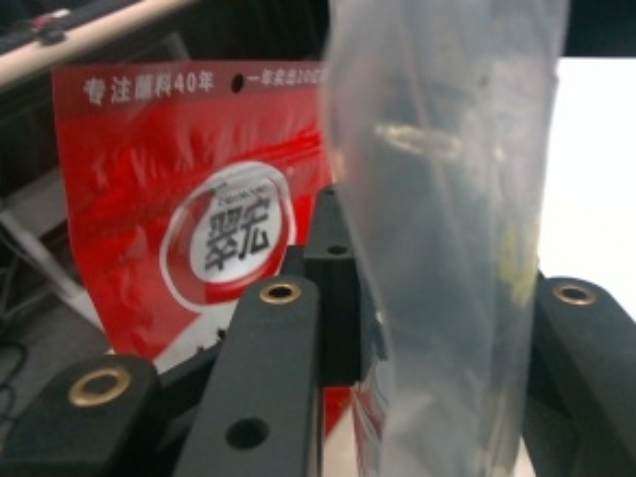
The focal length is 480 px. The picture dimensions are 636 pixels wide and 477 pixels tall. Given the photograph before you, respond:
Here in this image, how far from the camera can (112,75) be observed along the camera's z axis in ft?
0.481

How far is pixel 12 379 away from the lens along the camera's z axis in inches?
57.64

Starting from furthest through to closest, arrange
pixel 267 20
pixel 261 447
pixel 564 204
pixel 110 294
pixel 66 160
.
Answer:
pixel 267 20 → pixel 564 204 → pixel 110 294 → pixel 66 160 → pixel 261 447

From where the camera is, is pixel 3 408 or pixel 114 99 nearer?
pixel 114 99

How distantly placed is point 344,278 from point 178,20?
4.244 feet

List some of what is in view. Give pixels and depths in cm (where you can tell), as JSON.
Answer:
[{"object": "clear bag", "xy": [444, 252]}, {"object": "red packet", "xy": [193, 200], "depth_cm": 19.5}]

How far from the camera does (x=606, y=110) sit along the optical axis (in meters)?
0.475

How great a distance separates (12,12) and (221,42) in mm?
1148

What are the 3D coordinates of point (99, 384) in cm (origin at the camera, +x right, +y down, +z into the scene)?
(-2.8, 1.9, 6.5)

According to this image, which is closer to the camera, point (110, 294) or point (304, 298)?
point (304, 298)

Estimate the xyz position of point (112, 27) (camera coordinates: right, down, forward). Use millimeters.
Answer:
(-476, -495, 1173)

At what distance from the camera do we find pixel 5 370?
1501 mm

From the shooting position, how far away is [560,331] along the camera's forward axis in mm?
65

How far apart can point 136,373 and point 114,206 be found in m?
0.112

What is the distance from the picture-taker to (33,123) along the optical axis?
5.234 feet

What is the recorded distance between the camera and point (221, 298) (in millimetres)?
218

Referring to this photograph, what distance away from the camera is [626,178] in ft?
1.263

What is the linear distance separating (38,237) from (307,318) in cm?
170.3
